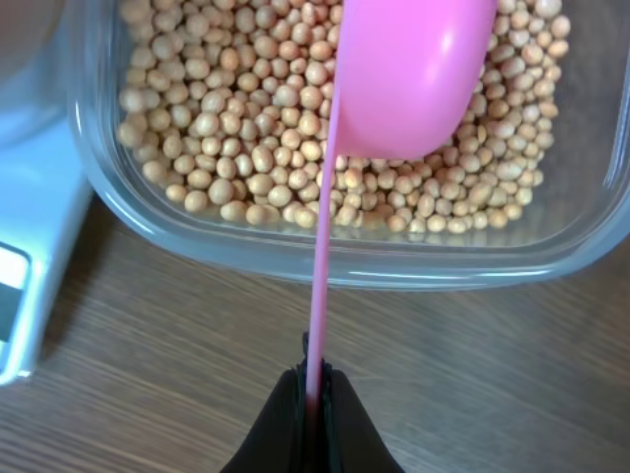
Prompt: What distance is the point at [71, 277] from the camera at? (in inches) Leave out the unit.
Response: 7.1

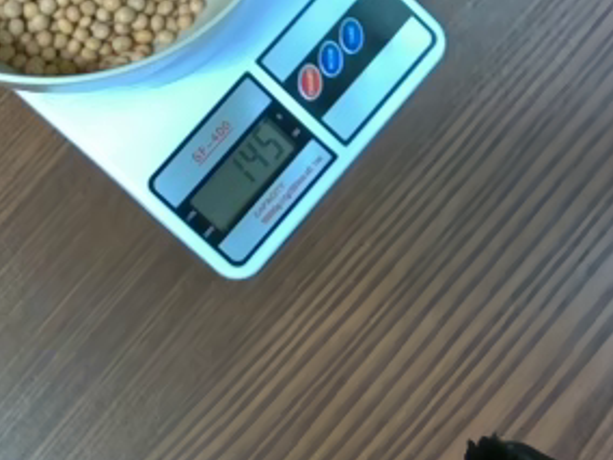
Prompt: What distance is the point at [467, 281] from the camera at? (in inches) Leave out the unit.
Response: 13.4

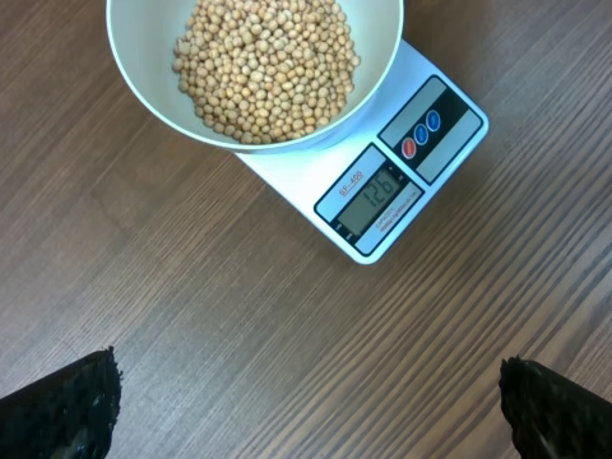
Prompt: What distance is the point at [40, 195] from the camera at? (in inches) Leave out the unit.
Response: 13.1

